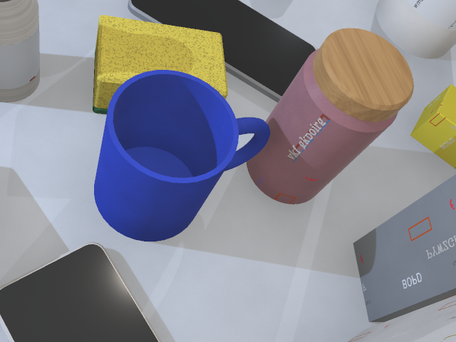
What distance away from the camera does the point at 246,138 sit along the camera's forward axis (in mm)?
383

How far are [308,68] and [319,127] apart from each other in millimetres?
35

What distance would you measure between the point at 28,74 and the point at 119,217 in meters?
0.11

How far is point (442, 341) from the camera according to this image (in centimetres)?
18.4

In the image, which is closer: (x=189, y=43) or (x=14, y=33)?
(x=14, y=33)

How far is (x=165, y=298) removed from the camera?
30.6 cm

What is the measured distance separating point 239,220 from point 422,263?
121mm

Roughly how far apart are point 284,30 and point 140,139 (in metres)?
0.18

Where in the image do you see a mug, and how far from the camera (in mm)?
[169,144], 343 mm

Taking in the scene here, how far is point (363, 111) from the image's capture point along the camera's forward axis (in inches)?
10.46

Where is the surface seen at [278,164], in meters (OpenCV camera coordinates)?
(0.033, -0.004, 0.327)

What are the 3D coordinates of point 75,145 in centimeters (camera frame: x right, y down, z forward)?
(-10.3, -1.7, 33.6)

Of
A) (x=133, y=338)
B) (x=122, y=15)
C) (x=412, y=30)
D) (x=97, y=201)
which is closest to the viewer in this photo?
(x=133, y=338)

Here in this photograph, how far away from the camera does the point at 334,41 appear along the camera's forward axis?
10.85 inches

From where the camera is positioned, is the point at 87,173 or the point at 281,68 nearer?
the point at 87,173

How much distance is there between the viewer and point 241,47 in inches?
16.35

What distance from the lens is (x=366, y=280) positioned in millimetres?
347

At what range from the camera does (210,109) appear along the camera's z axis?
0.29m
